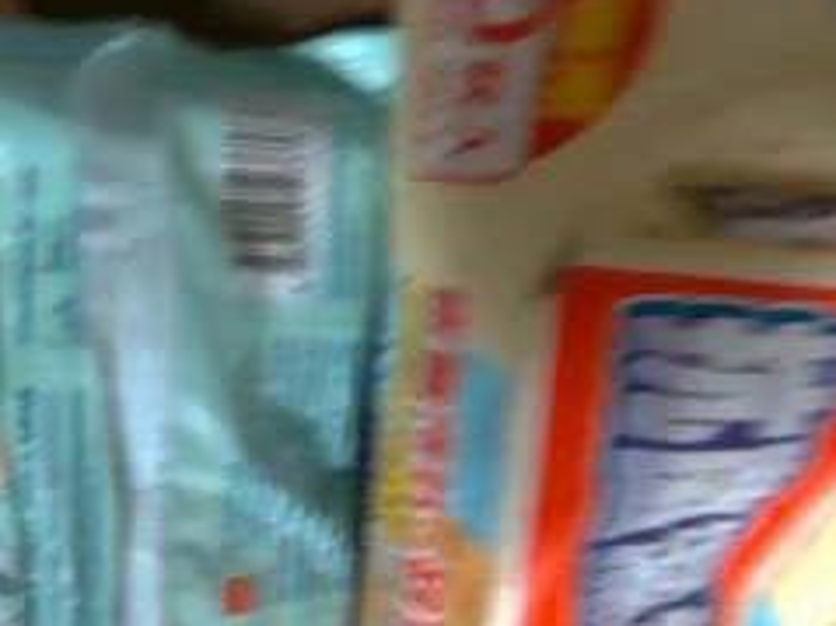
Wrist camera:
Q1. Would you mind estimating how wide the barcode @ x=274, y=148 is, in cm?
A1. 1.4 centimeters.

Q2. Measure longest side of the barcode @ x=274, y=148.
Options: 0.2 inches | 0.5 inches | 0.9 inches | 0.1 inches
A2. 0.9 inches

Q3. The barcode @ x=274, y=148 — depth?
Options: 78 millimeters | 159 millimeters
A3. 159 millimeters

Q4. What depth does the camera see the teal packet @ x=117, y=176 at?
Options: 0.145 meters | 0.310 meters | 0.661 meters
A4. 0.145 meters

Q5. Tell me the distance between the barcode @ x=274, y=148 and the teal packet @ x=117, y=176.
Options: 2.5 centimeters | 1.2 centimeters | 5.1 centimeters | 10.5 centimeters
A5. 2.5 centimeters

